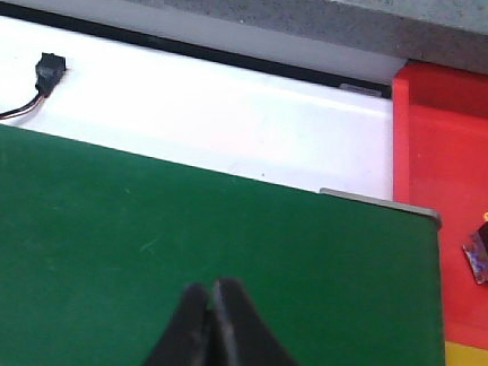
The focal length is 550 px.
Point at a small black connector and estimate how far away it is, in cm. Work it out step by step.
Location: (50, 68)
Endpoints: (35, 66), (58, 79)
Span in the image = √((58 - 35)² + (79 - 66)²) = 26 px
Real span ≈ 2.3 cm
Depth = focal length · real span / span in the image = 550 · 2.3 / 26 = 48.7 cm
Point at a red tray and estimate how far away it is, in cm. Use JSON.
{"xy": [477, 138], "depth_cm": 48.8}
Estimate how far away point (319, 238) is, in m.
0.336
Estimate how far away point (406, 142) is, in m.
0.437
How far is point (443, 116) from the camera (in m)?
0.499
